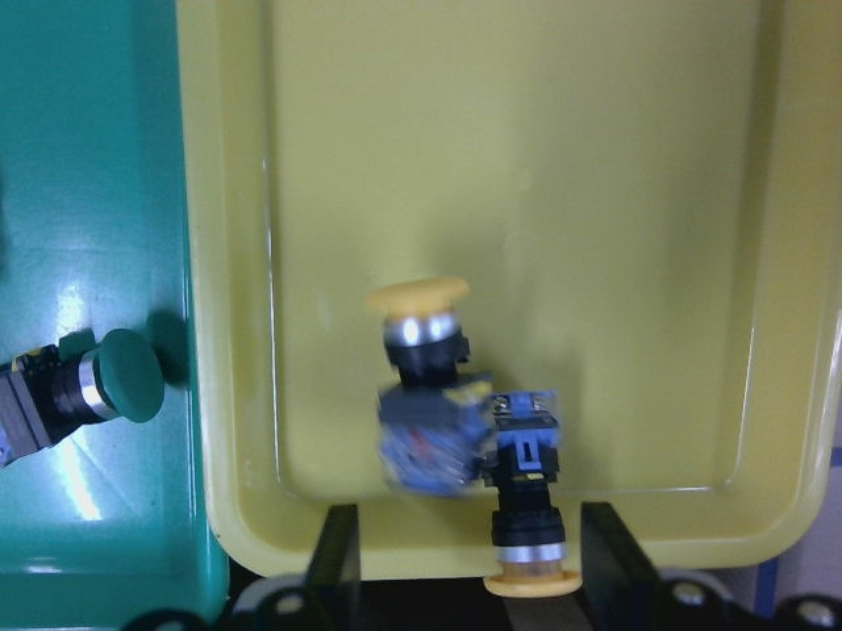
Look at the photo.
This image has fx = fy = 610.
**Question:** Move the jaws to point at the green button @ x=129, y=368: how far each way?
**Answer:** left: 12.6 cm; up: 2.8 cm

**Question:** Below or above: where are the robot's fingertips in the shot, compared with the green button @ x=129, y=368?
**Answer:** below

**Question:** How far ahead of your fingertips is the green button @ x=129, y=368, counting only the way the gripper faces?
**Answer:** 8.0 cm

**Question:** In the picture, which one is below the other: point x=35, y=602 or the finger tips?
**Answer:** point x=35, y=602

